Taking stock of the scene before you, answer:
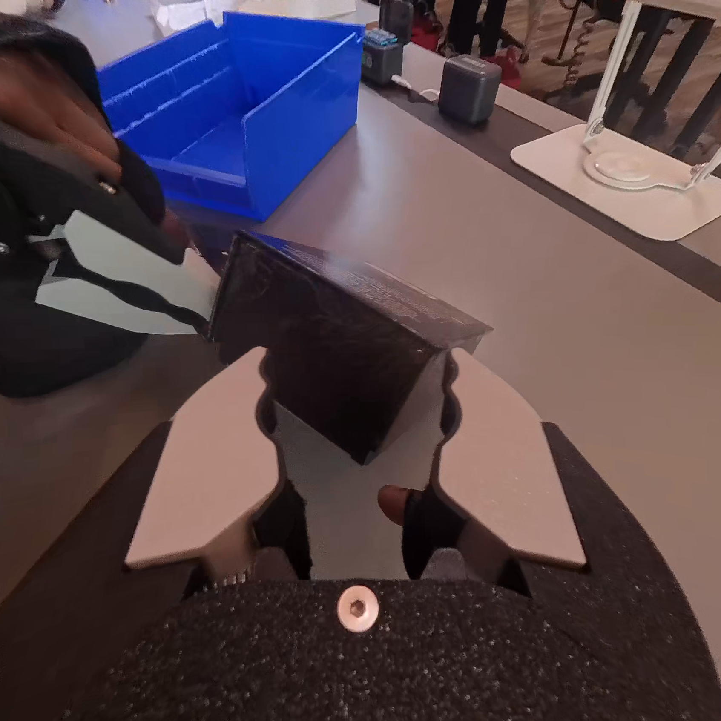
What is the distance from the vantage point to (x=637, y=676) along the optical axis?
0.148ft

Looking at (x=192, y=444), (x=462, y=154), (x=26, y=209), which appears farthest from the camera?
(x=462, y=154)

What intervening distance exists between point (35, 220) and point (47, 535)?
0.621ft

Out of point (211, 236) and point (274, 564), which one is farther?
point (211, 236)

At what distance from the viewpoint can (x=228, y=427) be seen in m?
0.087

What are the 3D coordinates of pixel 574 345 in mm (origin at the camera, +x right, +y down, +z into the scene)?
(176, -12, 281)

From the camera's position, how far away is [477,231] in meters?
0.368

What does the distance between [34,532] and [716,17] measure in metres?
0.629

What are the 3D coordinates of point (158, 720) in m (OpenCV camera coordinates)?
(-0.023, 0.042, 0.039)

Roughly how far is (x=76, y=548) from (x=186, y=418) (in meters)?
0.035

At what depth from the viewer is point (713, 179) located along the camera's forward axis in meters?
0.404

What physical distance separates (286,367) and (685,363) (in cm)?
30.9

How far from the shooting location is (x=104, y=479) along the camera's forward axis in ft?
0.751

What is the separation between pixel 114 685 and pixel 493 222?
422 millimetres

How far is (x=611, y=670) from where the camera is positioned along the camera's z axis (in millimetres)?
46

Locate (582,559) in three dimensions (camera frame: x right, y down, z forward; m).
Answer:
(0.039, 0.035, 0.059)

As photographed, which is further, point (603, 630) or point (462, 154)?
point (462, 154)

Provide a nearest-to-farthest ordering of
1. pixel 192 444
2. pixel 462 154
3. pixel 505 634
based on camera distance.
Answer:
1. pixel 505 634
2. pixel 192 444
3. pixel 462 154

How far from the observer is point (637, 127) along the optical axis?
1565 mm

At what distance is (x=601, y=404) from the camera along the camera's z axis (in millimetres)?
249

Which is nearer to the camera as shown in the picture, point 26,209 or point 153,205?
point 26,209

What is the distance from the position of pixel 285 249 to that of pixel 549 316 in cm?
24.3

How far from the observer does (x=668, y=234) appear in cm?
35.3
